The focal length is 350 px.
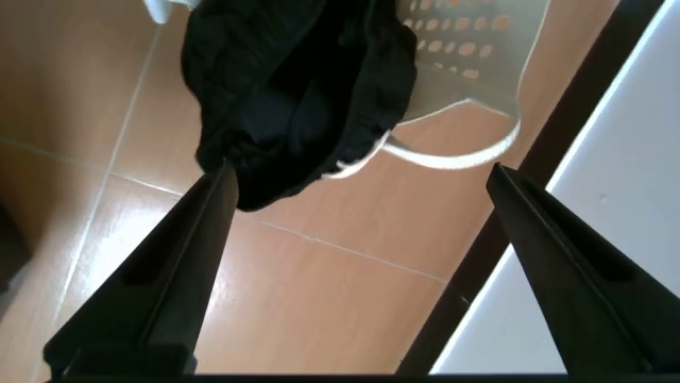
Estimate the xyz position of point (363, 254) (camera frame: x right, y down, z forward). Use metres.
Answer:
(0.057, 0.145, 0.801)

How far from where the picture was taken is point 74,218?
0.590 metres

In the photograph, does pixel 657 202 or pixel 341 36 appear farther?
pixel 657 202

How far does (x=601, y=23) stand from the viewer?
0.783 meters

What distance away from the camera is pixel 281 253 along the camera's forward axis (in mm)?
733

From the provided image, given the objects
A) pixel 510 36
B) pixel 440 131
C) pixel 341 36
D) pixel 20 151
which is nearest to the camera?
pixel 341 36

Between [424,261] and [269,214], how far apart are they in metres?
0.412

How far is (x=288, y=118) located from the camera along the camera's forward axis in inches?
12.26

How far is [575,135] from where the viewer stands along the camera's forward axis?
77.9 cm

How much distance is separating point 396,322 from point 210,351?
462 mm

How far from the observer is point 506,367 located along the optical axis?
756 mm

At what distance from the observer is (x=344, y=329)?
0.864 metres

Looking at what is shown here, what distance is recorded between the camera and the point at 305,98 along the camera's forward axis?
29.4 cm

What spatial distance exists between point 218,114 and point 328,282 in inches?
22.27

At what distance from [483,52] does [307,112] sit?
0.238 metres

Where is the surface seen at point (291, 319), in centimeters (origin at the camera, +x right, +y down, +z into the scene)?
(-11.0, 29.6, 79.9)

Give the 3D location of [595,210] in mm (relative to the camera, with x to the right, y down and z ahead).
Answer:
(520, 37, 698)

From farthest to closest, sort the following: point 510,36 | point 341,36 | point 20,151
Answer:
point 20,151, point 510,36, point 341,36

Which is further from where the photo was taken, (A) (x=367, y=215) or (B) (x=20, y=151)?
(A) (x=367, y=215)

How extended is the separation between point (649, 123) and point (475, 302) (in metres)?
0.523

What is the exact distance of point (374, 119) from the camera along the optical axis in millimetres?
277

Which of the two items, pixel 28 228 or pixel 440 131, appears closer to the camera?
pixel 28 228

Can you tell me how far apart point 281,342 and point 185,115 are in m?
0.549
